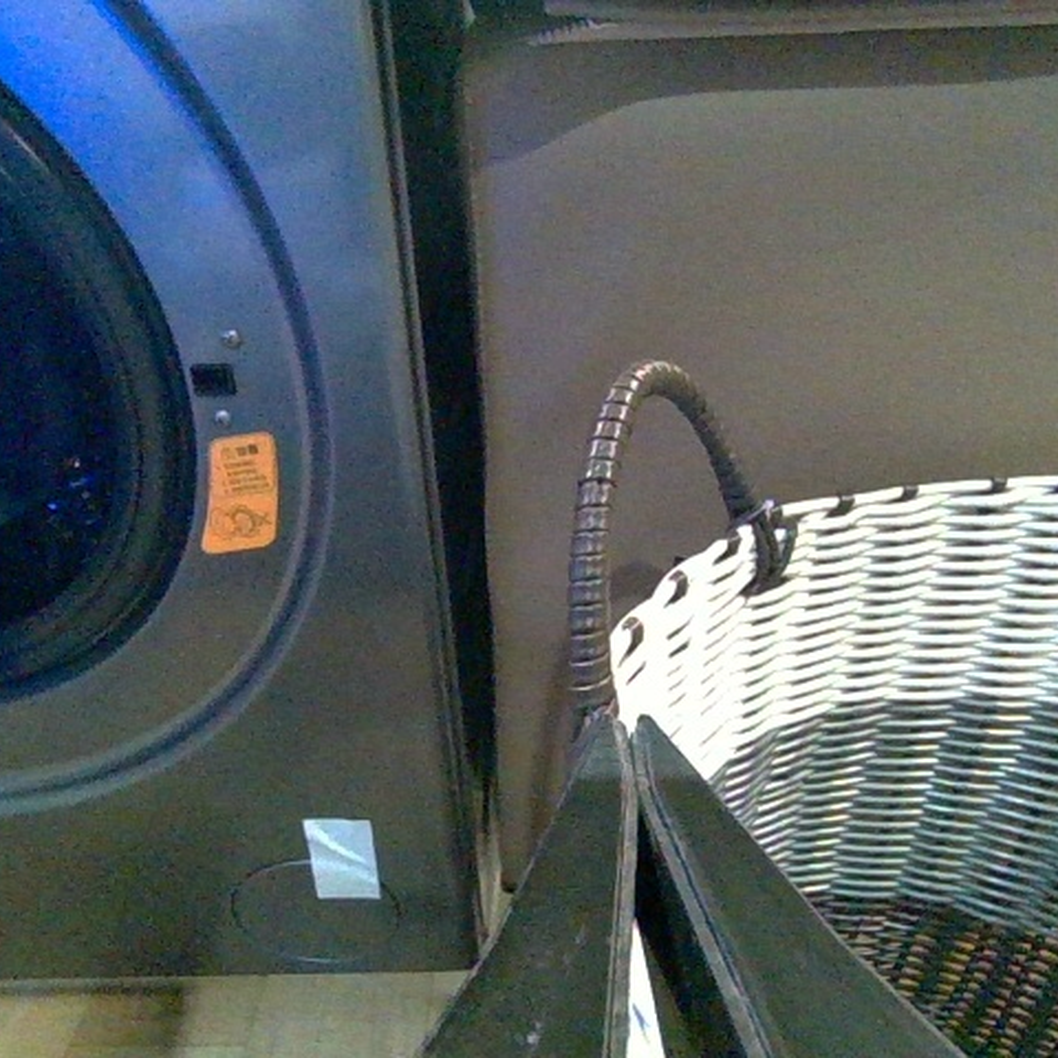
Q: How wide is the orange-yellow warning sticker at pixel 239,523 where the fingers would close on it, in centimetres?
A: ~3.2 centimetres
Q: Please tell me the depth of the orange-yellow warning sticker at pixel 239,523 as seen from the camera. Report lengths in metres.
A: ~0.426 metres
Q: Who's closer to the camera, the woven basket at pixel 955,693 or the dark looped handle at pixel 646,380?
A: the dark looped handle
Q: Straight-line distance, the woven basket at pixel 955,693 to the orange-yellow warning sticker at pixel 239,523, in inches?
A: ~14.3 inches
